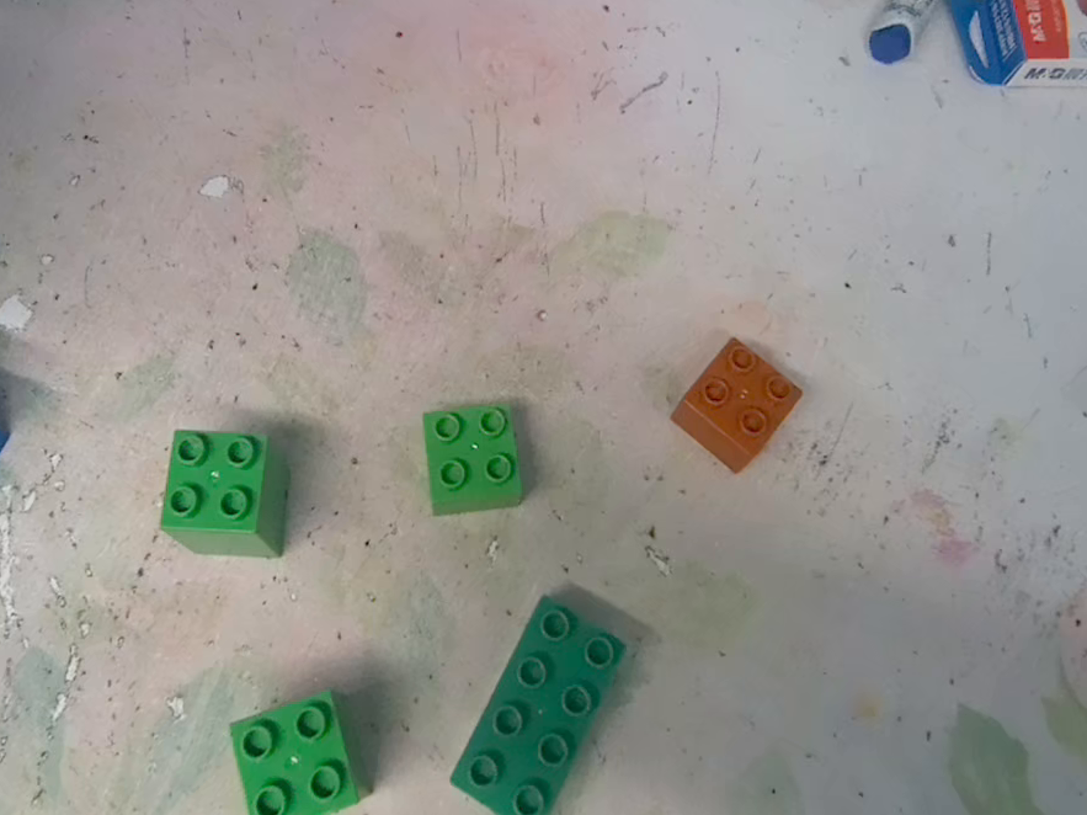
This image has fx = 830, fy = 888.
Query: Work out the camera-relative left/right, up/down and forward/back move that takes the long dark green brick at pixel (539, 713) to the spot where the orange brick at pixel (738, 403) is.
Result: Right: 74 mm, up: 92 mm, forward: 30 mm
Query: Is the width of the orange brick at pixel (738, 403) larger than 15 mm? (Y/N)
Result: Y
